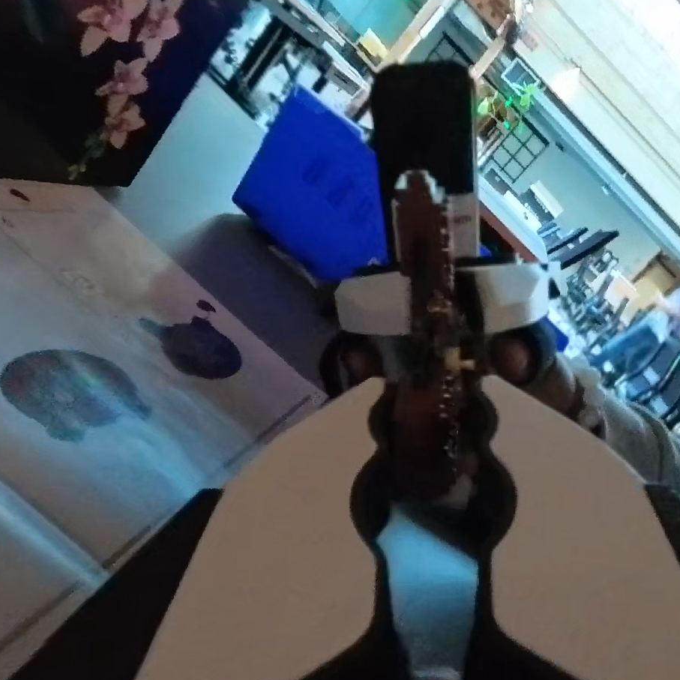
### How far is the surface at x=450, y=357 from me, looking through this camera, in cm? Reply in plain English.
The surface at x=450, y=357 sits about 13.2 cm away.

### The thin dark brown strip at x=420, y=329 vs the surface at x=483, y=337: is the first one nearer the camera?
Yes

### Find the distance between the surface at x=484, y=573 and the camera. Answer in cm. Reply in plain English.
Depth: 7.5 cm.

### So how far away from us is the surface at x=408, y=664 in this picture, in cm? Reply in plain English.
The depth is 22.7 cm.

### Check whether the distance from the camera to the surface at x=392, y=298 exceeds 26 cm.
No

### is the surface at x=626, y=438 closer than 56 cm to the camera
Yes

